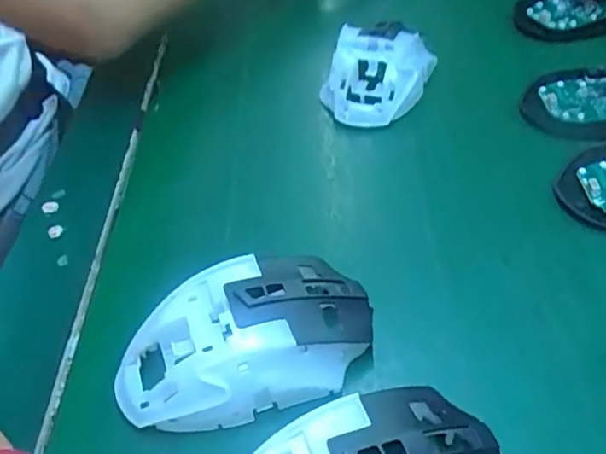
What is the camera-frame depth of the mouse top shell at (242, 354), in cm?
27.3
